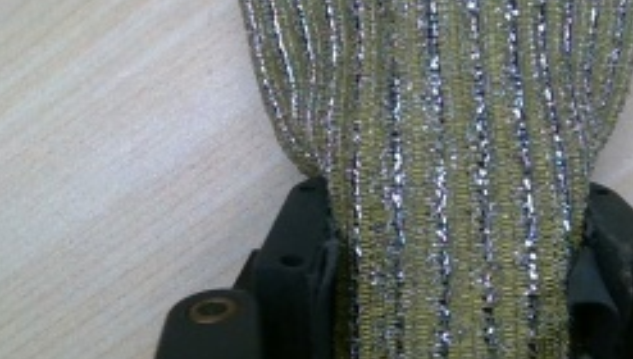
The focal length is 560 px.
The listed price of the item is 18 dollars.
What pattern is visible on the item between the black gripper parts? The item has glittering silvery stripes running along its length.
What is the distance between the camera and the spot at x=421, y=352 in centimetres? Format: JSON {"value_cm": 7.8}
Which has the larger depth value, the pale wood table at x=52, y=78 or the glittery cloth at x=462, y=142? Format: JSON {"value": "pale wood table"}
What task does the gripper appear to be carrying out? The gripper appears to be grasping or holding a soft item over a table.
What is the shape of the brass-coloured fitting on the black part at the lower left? The brass-coloured fitting is ring-shaped.
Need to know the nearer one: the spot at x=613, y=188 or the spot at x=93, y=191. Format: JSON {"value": "spot at x=613, y=188"}
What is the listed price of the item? The listed price of the item is 18 dollars.
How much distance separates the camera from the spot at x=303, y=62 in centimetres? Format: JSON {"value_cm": 9.7}
